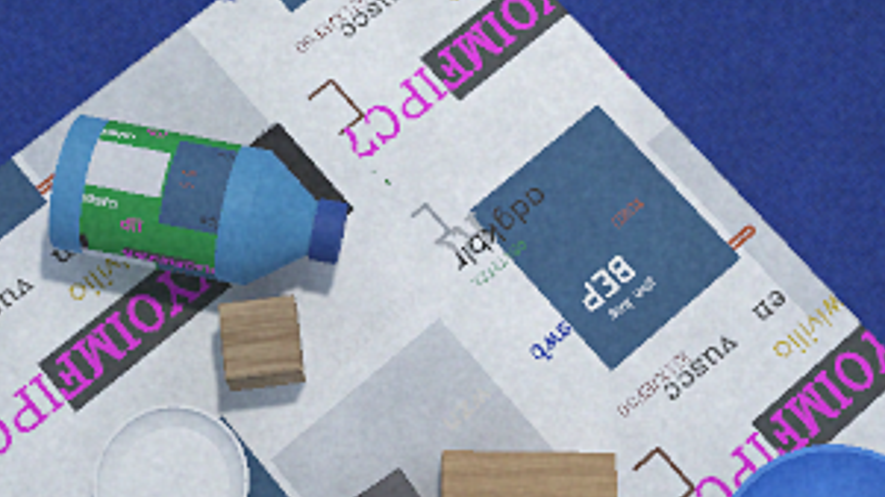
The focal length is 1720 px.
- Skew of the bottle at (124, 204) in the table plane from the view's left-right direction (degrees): 11
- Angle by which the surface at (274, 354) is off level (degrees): 1
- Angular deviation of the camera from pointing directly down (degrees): 14
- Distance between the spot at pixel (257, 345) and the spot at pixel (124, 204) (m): 0.090
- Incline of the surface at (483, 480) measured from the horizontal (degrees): 0
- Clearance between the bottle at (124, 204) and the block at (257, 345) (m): 0.009
